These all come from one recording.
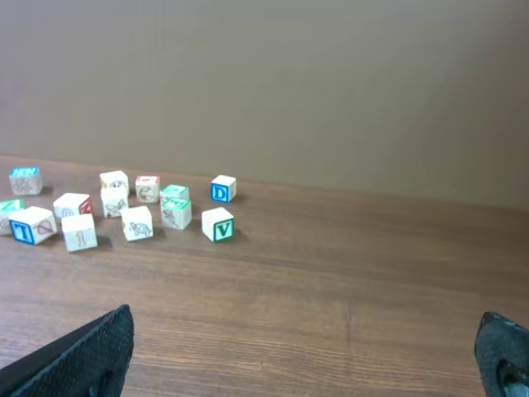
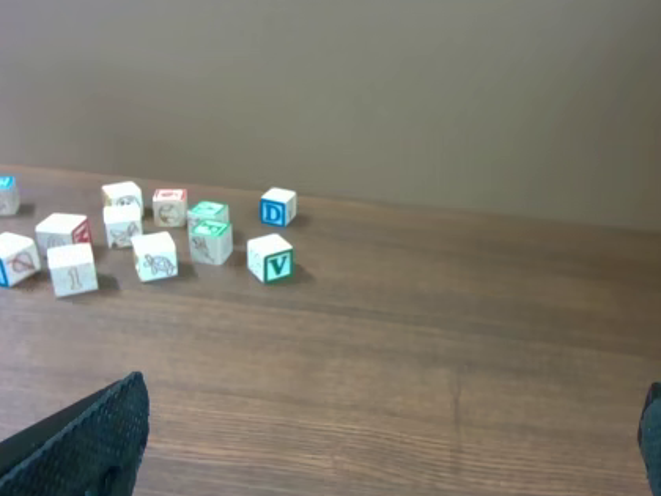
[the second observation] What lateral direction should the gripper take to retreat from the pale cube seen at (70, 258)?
Right
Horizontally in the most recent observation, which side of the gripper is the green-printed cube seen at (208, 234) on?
Left
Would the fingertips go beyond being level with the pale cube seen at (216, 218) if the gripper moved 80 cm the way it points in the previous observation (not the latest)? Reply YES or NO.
YES
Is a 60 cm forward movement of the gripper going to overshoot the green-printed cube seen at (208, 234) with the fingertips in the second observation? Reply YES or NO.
YES
